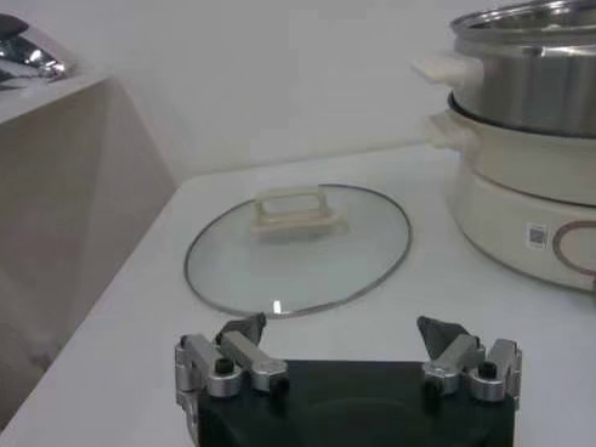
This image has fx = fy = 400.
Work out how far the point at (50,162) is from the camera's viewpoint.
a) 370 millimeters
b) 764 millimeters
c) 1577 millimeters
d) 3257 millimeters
b
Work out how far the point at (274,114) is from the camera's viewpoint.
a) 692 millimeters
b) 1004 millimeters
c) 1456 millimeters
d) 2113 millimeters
a
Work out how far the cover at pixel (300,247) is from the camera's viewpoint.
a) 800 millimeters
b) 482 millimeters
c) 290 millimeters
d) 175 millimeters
b
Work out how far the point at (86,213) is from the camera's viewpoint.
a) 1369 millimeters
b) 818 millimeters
b
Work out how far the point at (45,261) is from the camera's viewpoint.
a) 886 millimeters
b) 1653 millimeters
a
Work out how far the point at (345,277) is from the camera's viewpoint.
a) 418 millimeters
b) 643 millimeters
a
